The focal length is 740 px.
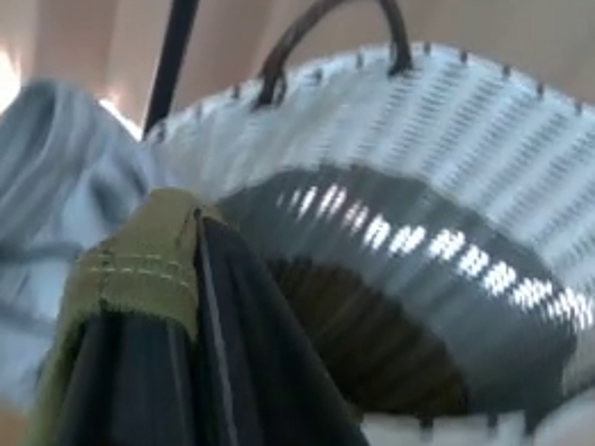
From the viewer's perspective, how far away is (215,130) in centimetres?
54.5

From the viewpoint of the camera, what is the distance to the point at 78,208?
410 millimetres

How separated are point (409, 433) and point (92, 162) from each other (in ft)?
0.75

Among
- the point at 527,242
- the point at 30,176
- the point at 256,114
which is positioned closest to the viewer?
the point at 30,176

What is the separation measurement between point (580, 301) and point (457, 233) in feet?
0.40

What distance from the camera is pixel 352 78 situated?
0.61 meters

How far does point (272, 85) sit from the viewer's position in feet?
1.82

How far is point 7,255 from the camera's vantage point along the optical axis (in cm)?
40.6

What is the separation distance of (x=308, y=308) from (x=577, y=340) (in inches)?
10.47

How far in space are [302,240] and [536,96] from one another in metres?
0.26

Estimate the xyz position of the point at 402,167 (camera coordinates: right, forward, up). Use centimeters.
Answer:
(9.2, 72.2, 5.0)

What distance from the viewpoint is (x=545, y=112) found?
659 millimetres

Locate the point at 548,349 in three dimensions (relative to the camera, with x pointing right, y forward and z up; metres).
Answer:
(0.216, 0.711, -0.114)

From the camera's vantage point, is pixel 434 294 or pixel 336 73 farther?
pixel 434 294

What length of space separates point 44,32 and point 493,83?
0.58 meters

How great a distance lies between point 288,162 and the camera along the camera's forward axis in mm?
673

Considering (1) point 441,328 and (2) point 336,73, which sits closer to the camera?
(2) point 336,73

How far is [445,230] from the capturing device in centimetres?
76.5

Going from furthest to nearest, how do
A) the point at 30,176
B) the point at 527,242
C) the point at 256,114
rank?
the point at 527,242 → the point at 256,114 → the point at 30,176

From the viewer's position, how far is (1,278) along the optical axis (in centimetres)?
40.8

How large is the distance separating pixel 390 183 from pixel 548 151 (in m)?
0.13

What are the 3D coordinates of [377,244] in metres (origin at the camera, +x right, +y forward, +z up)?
(0.079, 0.804, -0.024)
